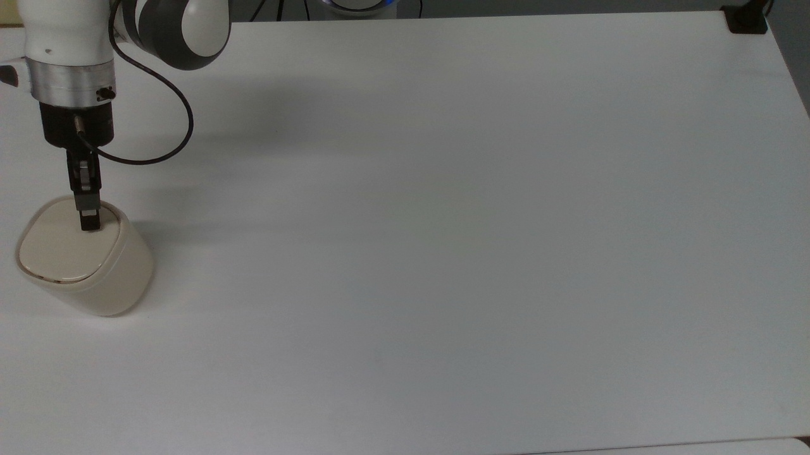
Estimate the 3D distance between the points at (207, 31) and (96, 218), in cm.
30.3
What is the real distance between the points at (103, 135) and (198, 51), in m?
0.162
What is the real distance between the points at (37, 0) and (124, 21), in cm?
8.4
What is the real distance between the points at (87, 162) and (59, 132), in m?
0.045
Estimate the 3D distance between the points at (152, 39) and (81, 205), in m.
0.235
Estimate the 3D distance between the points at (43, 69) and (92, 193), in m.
0.146
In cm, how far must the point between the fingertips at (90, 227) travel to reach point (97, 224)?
1.4
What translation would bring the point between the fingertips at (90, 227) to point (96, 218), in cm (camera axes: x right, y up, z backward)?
1.3, 1.2, 1.0
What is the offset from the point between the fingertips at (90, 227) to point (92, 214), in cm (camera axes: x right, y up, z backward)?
1.4, 1.6, 2.2
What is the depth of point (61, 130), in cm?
64.1
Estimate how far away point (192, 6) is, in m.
0.599
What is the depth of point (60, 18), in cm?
57.6
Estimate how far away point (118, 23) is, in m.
0.636
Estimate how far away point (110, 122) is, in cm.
67.8
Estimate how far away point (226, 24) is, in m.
0.640
